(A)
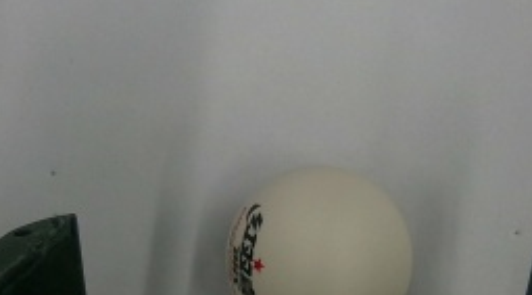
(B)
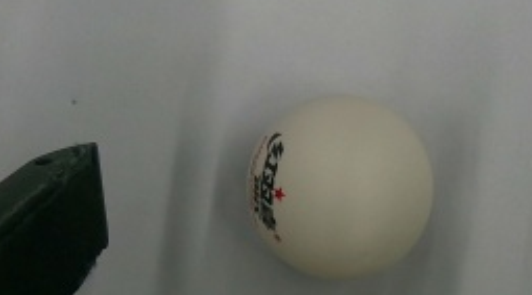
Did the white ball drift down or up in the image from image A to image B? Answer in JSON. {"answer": "up"}
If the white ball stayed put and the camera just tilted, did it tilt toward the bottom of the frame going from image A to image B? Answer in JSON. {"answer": "yes"}
